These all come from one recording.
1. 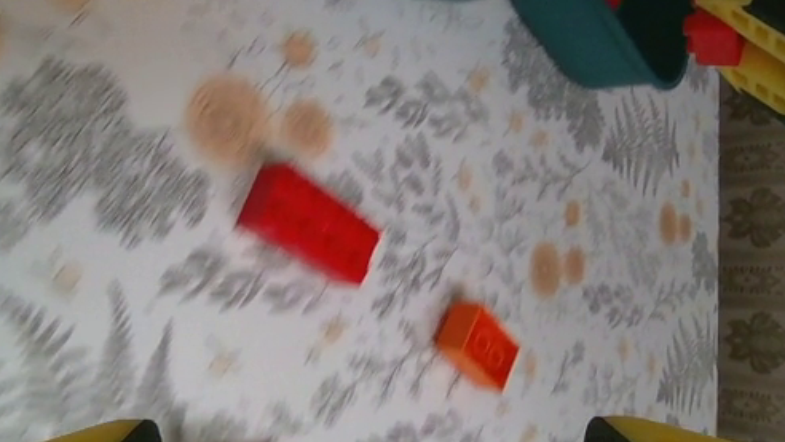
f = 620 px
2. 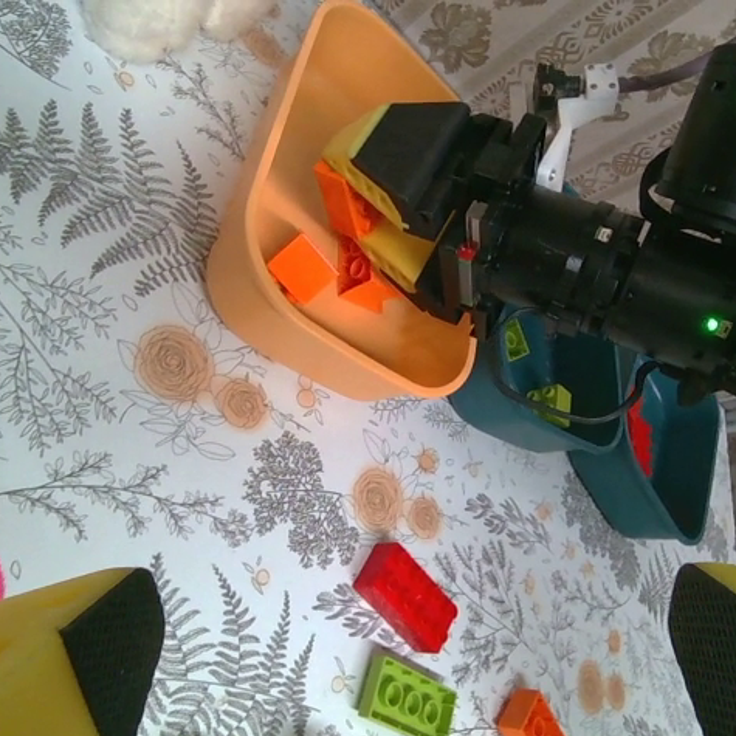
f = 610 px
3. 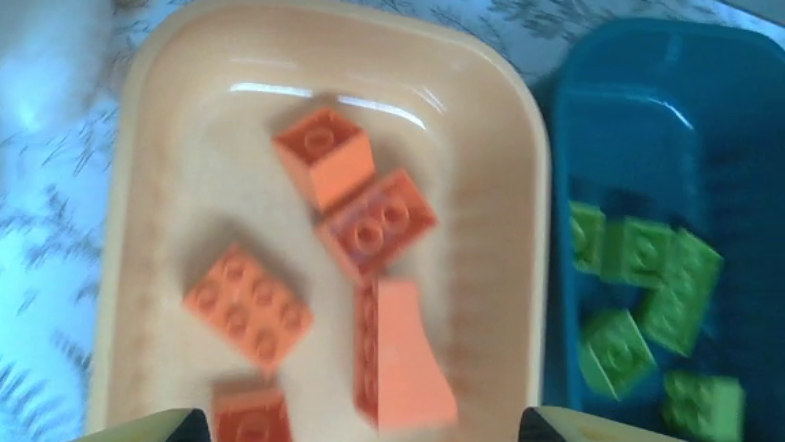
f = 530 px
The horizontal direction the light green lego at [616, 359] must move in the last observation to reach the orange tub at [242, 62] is left.
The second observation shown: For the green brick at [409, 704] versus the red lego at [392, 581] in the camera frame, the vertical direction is down.
